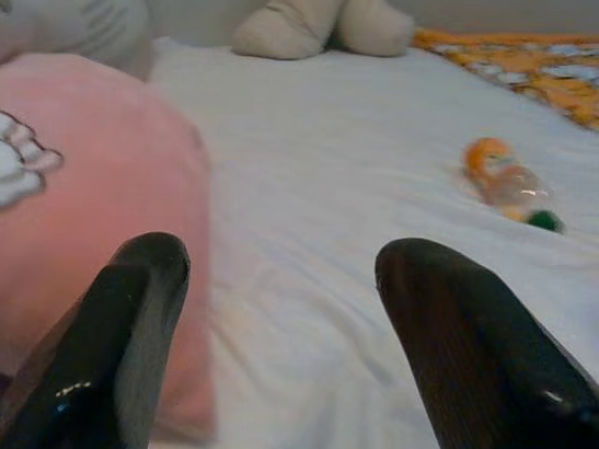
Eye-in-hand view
Does the small bottle surpass 3 centimetres in width? Answer in JSON.
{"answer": true}

Of the small bottle and the pink pillow, which lies nearer to the camera? Answer in JSON.
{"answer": "pink pillow"}

Compute the norm of the vector from the pink pillow @ <43, 160> to the small bottle @ <509, 187>. (Unit: cm) Answer in JSON.
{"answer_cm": 52.9}

